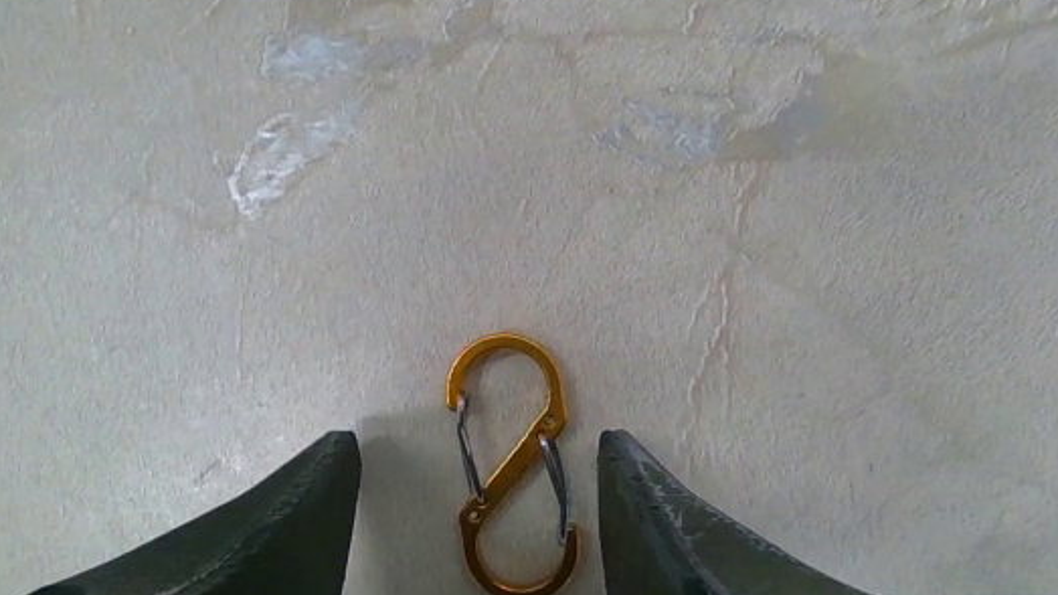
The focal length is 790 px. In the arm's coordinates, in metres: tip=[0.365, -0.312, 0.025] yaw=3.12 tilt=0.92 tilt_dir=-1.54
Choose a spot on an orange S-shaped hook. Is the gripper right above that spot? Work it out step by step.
Orange S-shaped hook: at (535, 450)
Where the gripper would land: (479, 446)
Error right in the picture ≈ 0.011 m
Error up in the picture ≈ 0.000 m
Picture right, in the arm's axes = (cos(yaw), sin(yaw)) = (cos(3.12), sin(3.12)) = (-1.000, 0.022)
Picture up, in the arm's axes = (-sin(yaw), cos(yaw)) = (-0.022, -1.000)
Move = error right × picture right + error up × picture up = 0.011 × (-1.000, 0.022) + 0.000 × (-0.022, -1.000) = (-0.011, 0.000) m
Goal = tip + move = (0.365, -0.312) + (-0.011, 0.000) = (0.354, -0.312) m
Distance to move = √((-0.011)² + 0.000²) = 0.011 m
Lined up (within 0.02 m)? 0.011 < 0.02, so yes
